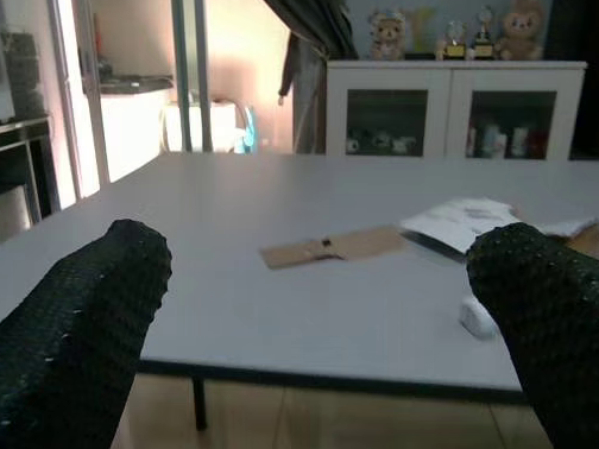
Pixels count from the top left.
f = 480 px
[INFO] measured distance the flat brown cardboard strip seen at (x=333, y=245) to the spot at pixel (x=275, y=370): 21.4 centimetres
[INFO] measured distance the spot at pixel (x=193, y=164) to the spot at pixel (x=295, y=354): 62.0 centimetres
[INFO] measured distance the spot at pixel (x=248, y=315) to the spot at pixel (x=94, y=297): 36.2 centimetres
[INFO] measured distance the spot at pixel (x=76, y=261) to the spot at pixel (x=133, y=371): 2.2 centimetres
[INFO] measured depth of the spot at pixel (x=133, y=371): 8.4 centimetres
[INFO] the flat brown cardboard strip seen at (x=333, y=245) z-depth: 54.9 centimetres
